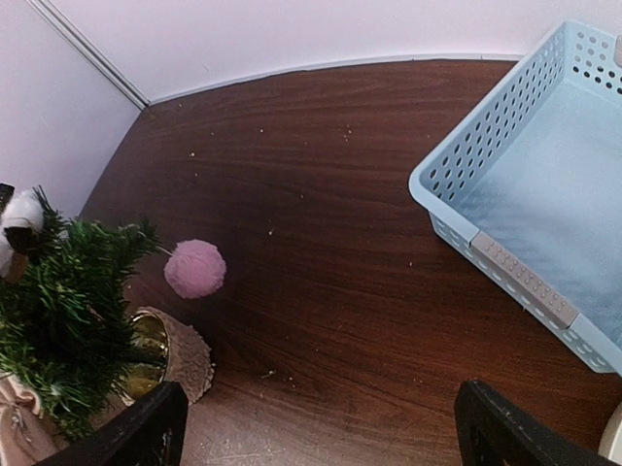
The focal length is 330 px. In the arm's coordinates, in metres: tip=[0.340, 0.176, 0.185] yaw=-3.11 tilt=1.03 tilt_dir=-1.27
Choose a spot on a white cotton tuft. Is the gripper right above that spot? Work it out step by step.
White cotton tuft: at (29, 213)
Going straight down, the gripper lands at: (410, 407)
Gap right in the image ≈ -0.188 m
Gap up in the image ≈ 0.097 m
Image right, in the arm's axes = (cos(yaw), sin(yaw)) = (cos(-3.11), sin(-3.11)) = (-1.000, -0.032)
Image up, in the arm's axes = (-sin(yaw), cos(yaw)) = (0.032, -1.000)
Move = gap right × image right + gap up × image up = -0.188 × (-1.000, -0.032) + 0.097 × (0.032, -1.000) = (0.191, -0.091) m
New position = tip + move = (0.340, 0.176) + (0.191, -0.091) = (0.531, 0.085) m
Distance to move = √(0.191² + (-0.091)²) = 0.212 m
Lined up (within 0.02 m)? 0.212 ≥ 0.02, so no
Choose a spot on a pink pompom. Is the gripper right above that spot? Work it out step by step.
Pink pompom: at (195, 269)
Going straight down, the gripper lands at: (410, 407)
Gap right in the image ≈ -0.179 m
Gap up in the image ≈ 0.130 m
Image right, in the arm's axes = (cos(yaw), sin(yaw)) = (cos(-3.11), sin(-3.11)) = (-1.000, -0.032)
Image up, in the arm's axes = (-sin(yaw), cos(yaw)) = (0.032, -1.000)
Move = gap right × image right + gap up × image up = -0.179 × (-1.000, -0.032) + 0.130 × (0.032, -1.000) = (0.183, -0.124) m
New position = tip + move = (0.340, 0.176) + (0.183, -0.124) = (0.523, 0.052) m
Distance to move = √(0.183² + (-0.124)²) = 0.221 m
Lined up (within 0.02 m)? 0.221 ≥ 0.02, so no
